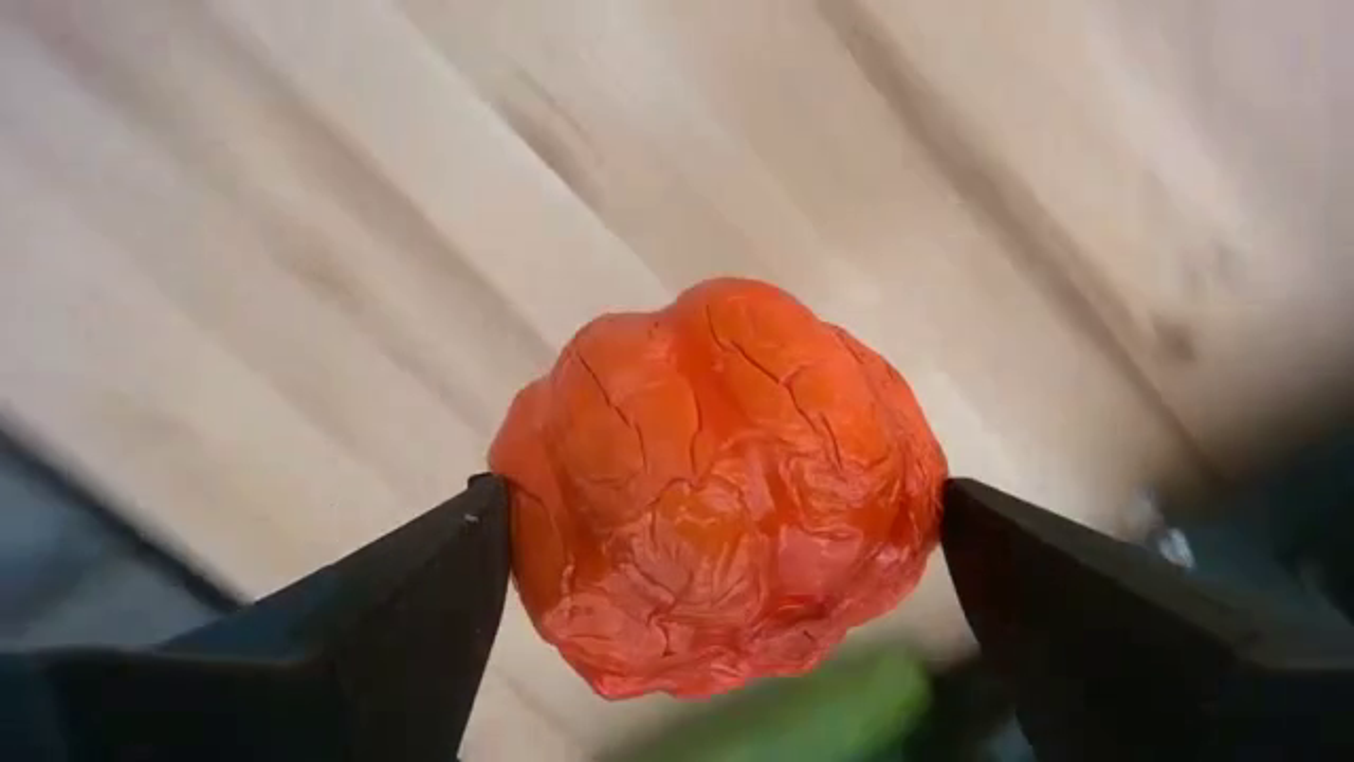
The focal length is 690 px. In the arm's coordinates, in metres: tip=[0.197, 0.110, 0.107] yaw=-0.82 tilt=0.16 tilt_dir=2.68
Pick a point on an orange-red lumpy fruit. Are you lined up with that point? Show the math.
Orange-red lumpy fruit: at (720, 487)
Where the gripper would land: (735, 499)
Gap right in the picture ≈ -0.001 m
Gap up in the picture ≈ 0.011 m
Picture right, in the arm's axes = (cos(yaw), sin(yaw)) = (cos(-0.82), sin(-0.82)) = (0.682, -0.731)
Picture up, in the arm's axes = (-sin(yaw), cos(yaw)) = (0.731, 0.682)
Move = gap right * picture right + gap up * picture up = -0.001 * (0.682, -0.731) + 0.011 * (0.731, 0.682) = (0.007, 0.008) m
Goal = tip + move = (0.197, 0.110) + (0.007, 0.008) = (0.204, 0.118) m
Distance to move = sqrt(0.007^2 + 0.008^2) = 0.011 m
Lined up (within 0.02 m)? 0.011 < 0.02, so yes
